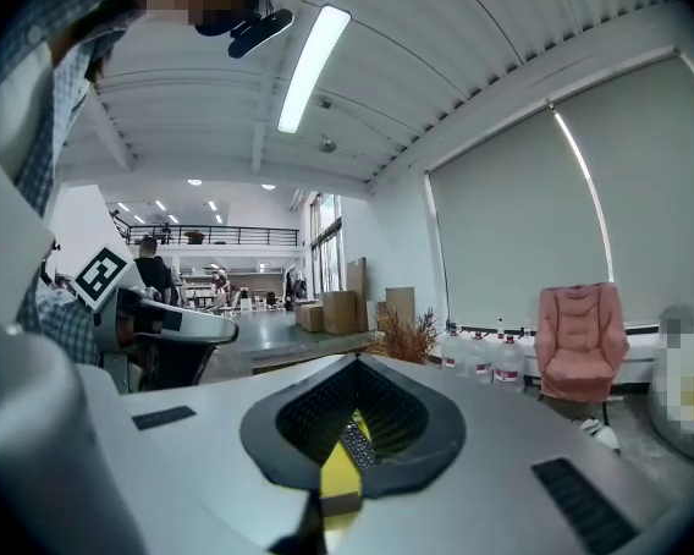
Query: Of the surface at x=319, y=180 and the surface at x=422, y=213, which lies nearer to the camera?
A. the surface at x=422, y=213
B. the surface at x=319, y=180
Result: A
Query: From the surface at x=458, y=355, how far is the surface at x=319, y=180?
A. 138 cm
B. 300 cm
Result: B
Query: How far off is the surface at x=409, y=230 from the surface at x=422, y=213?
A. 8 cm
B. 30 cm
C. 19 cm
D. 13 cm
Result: B
